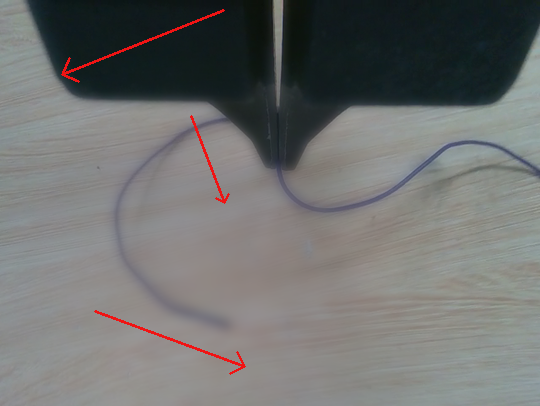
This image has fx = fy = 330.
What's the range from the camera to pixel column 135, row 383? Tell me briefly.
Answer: Estimated at 19 centimeters.
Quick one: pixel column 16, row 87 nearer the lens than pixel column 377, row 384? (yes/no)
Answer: No.
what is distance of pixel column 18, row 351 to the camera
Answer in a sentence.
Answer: I'd say 20 centimeters.
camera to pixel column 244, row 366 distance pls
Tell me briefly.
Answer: Estimated at 18 centimeters.
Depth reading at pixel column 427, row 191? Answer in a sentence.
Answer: I'd estimate 17 centimeters.
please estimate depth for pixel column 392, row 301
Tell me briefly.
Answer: 17 centimeters from the camera.
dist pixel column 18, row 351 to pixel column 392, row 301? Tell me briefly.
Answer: Best guess: 22 centimeters.
